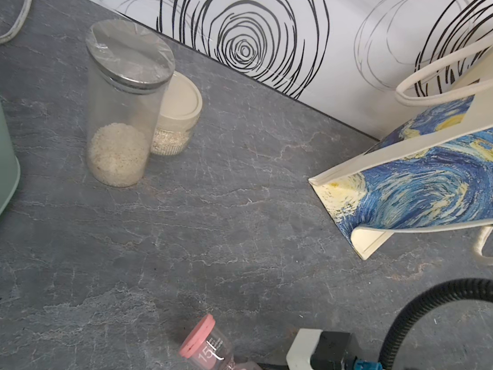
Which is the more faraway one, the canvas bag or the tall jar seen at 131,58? The canvas bag.
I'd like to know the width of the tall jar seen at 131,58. ~0.065 metres.
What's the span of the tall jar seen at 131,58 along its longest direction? ~0.162 metres.
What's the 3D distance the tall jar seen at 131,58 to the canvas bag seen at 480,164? ~0.408 metres.
